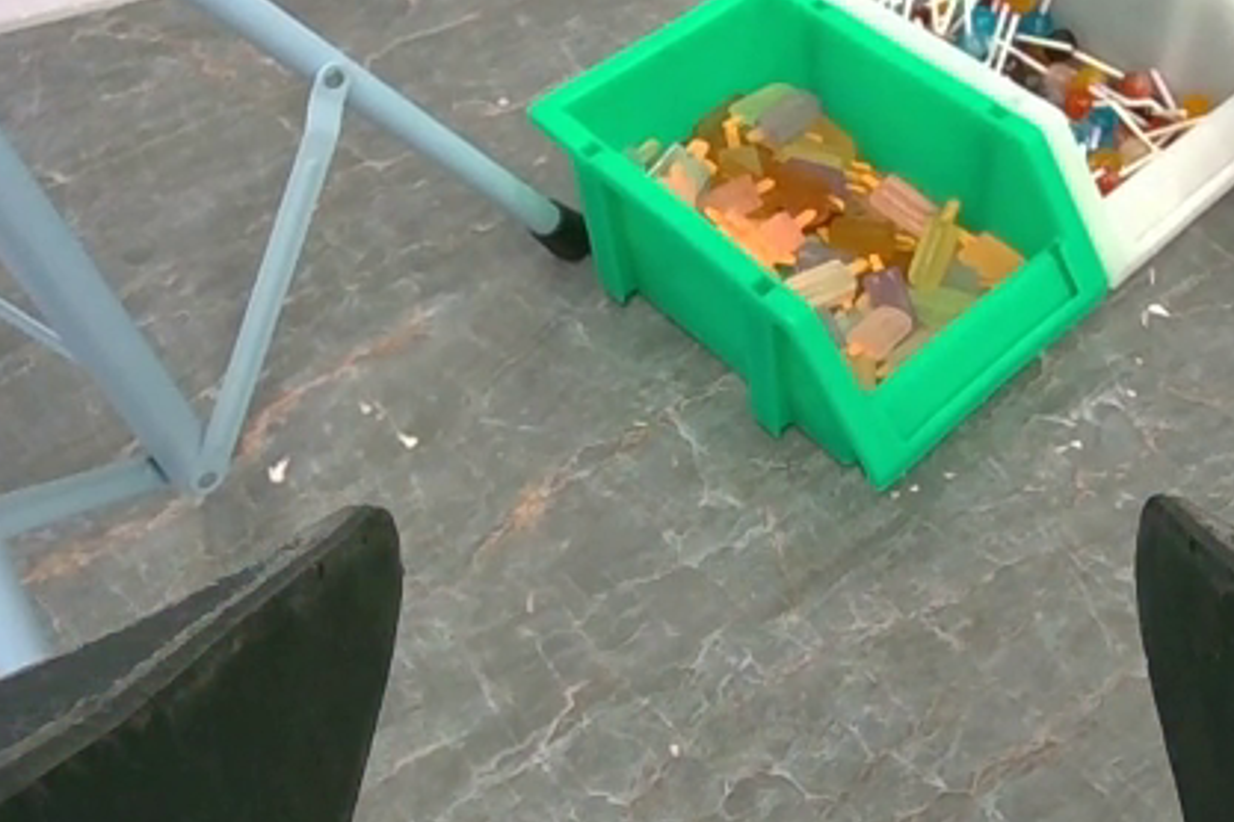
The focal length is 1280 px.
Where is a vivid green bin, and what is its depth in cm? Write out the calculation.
Location: (762, 34)
Opposite edges: (664, 31), (990, 394)
Size in the image = √((990 − 664)² + (394 − 31)²) = 488 px
Real size ≈ 18.3 cm
Depth = focal length × real size / size in the image = 1280 × 18.3 / 488 = 48.0 cm
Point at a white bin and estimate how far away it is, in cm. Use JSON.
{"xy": [1152, 10], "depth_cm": 51.9}
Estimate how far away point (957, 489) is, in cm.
44.6
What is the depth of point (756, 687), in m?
0.405
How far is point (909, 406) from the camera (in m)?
0.420
